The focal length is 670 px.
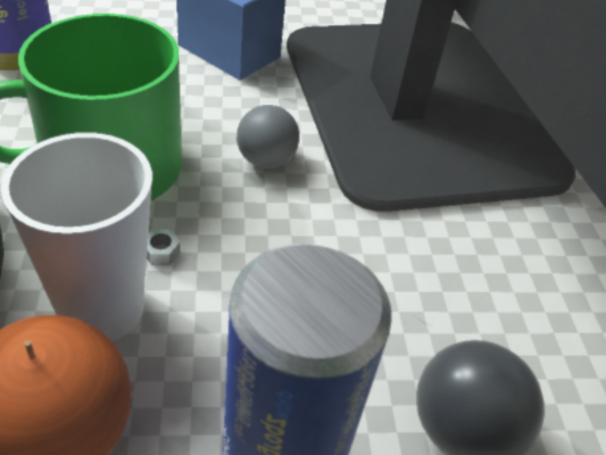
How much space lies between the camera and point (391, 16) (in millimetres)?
472

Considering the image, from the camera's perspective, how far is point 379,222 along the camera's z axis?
43.3 centimetres

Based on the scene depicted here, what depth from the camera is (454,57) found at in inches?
22.05

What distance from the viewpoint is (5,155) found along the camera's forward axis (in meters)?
0.401

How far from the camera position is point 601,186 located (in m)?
0.319

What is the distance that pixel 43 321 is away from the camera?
283 millimetres

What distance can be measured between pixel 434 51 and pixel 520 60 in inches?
3.66

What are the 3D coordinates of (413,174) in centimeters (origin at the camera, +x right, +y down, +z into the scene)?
(7.4, -3.6, 45.3)

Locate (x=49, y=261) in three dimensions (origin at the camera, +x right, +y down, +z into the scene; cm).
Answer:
(-11.2, 1.5, 29.2)

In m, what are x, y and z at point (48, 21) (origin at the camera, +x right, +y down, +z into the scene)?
(-0.198, -0.160, 0.507)

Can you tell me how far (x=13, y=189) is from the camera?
29.5cm

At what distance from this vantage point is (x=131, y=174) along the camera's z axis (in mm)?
320

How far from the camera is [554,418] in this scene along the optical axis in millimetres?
350
